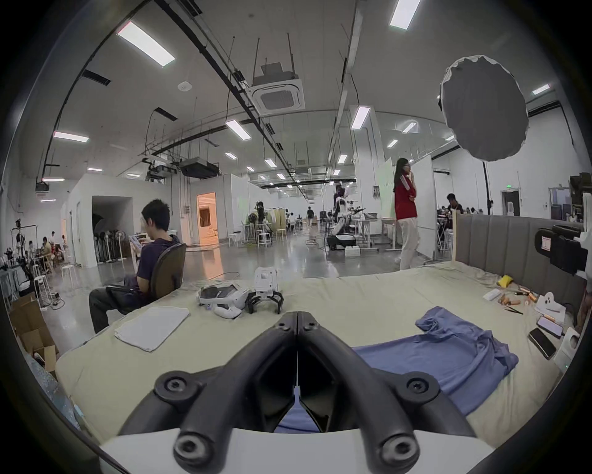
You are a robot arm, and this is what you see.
- the spot at pixel 289,128 vs the spot at pixel 168,308 nearer camera: the spot at pixel 168,308
- the spot at pixel 437,278 range from camera: 77 cm
- the spot at pixel 168,308–the spot at pixel 269,94 distance: 359 cm
- depth to the spot at pixel 372,179: 548 cm
- camera depth of the spot at pixel 269,94: 256 cm
- the spot at pixel 195,222 distance to camera: 680 cm
- estimated depth of the spot at pixel 313,109: 520 cm
